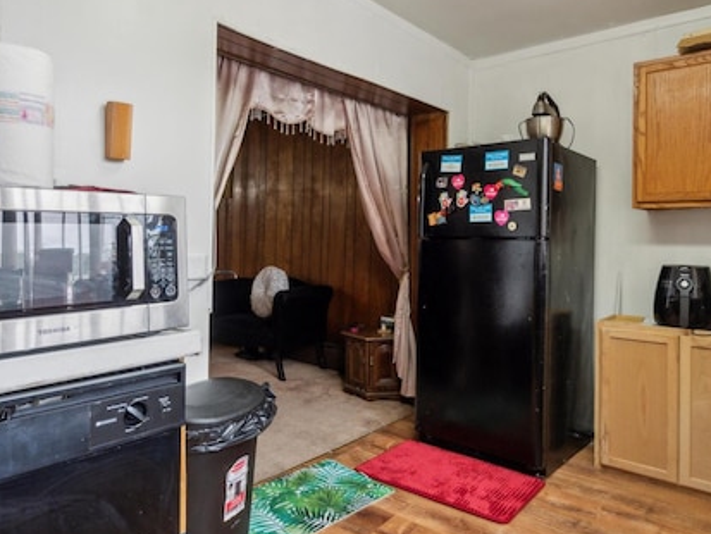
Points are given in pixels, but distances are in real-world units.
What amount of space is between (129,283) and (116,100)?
915 millimetres

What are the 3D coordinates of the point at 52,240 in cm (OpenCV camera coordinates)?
(-62, -6, 108)

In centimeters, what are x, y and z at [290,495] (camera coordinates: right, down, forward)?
(-29, 103, 239)

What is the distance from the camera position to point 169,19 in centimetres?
189

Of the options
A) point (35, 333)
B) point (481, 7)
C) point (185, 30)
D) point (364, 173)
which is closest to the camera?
point (35, 333)

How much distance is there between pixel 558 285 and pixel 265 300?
276 cm

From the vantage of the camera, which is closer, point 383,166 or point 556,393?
point 556,393

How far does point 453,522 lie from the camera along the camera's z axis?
2164mm

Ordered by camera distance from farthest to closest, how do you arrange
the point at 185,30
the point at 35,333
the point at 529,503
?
the point at 529,503
the point at 185,30
the point at 35,333

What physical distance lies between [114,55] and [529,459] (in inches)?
99.3

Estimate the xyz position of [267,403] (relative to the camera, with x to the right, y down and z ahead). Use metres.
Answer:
(-0.30, 0.47, 1.81)

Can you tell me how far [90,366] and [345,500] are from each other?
1.59 meters

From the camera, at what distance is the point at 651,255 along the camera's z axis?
2.86 meters

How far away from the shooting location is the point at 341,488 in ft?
8.04

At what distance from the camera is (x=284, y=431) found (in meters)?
3.18

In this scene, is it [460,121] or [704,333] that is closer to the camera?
[704,333]

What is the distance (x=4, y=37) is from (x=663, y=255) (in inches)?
125

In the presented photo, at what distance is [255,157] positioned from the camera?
18.2ft

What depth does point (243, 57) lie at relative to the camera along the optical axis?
7.83 feet

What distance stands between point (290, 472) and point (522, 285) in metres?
1.50

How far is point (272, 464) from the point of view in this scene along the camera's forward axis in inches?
107

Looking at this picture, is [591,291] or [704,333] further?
[591,291]

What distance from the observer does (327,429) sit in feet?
10.5
